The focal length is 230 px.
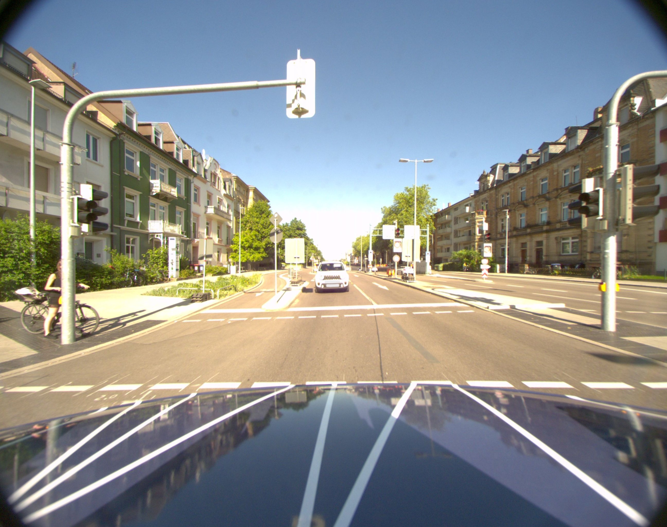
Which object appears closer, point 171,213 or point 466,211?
point 171,213

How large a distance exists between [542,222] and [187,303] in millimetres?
40303

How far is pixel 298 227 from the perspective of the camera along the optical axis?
230ft

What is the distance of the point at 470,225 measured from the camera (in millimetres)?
44590

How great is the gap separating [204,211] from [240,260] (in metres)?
8.23

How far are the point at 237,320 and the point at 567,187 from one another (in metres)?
37.6

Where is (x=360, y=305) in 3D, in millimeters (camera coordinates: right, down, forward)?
(1012, 1524, 9204)

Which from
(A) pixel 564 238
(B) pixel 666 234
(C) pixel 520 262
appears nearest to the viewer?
(B) pixel 666 234

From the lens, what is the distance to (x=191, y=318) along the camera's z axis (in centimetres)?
773

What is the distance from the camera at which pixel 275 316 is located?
7.68 meters

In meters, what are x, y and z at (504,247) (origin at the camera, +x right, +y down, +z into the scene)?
(28.31, -3.08, 39.10)

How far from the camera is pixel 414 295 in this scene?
11.5m

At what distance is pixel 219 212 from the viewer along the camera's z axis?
32712mm

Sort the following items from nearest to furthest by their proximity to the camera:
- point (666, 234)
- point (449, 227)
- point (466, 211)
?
point (666, 234)
point (466, 211)
point (449, 227)

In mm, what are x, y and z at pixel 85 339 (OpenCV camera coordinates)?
(-5714, 1687, 5372)

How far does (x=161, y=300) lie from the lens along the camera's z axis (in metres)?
10.5

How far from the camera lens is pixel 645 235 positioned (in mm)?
20182

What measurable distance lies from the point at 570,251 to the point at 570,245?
69cm

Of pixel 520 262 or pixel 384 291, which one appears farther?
pixel 520 262

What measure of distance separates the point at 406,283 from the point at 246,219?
3184cm

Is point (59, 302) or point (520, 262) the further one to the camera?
point (520, 262)

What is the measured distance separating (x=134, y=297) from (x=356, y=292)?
426 inches

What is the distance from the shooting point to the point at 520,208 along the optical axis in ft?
110
